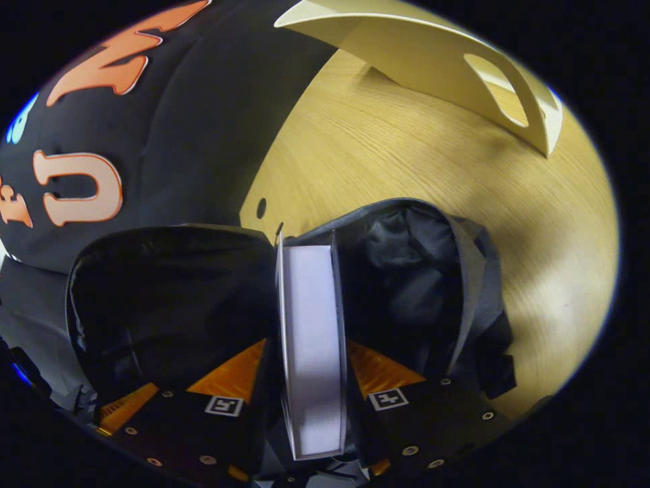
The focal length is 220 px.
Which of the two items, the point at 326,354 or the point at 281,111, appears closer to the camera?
the point at 326,354

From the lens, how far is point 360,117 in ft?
0.864

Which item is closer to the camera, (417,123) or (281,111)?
(417,123)

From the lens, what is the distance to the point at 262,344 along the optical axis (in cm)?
12.1

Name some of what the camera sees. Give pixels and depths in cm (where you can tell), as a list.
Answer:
- bare table (400, 156): 21.5 cm
- bookshelf (467, 61)
- white book (311, 318): 10.8 cm

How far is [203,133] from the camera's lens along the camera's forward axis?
0.395m

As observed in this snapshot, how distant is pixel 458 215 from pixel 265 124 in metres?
0.506

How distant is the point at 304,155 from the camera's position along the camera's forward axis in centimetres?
38.3

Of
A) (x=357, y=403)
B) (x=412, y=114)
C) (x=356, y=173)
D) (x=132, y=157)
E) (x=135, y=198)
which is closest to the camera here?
(x=357, y=403)

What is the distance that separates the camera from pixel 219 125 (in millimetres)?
401

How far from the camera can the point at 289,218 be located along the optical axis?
1.339ft

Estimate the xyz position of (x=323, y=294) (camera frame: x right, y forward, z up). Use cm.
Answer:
(0.0, 11.6, -3.1)

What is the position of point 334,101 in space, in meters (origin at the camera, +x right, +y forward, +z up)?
(0.029, 0.312, 0.290)

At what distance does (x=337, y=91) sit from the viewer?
11.98 inches

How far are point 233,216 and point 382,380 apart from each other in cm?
74.2

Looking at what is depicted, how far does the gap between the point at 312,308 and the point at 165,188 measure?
0.586 m

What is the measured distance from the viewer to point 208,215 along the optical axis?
64.2cm

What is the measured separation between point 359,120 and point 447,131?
0.145 m
